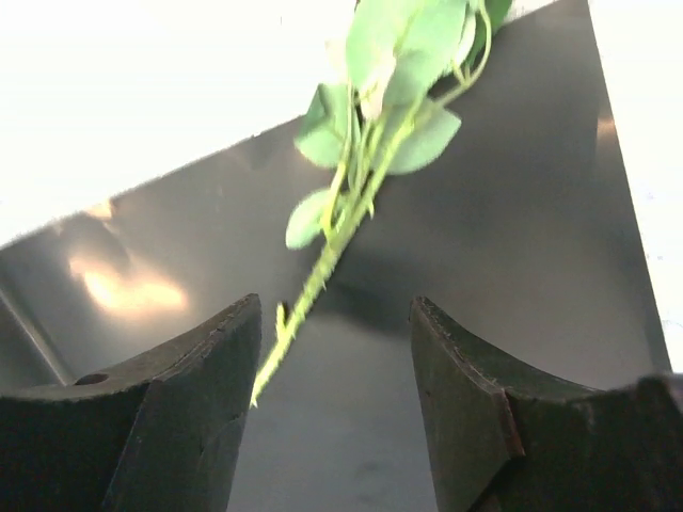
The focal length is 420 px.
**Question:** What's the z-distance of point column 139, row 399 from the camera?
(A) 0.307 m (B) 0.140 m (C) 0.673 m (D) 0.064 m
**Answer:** (D)

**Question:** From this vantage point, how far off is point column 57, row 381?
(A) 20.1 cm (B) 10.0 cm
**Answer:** (A)

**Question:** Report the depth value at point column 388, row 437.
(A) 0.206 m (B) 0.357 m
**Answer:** (A)

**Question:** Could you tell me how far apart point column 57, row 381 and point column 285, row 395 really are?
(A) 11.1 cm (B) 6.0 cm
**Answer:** (A)

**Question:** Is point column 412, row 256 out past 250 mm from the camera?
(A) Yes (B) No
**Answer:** (B)

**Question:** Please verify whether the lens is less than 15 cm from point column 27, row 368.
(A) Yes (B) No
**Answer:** (B)

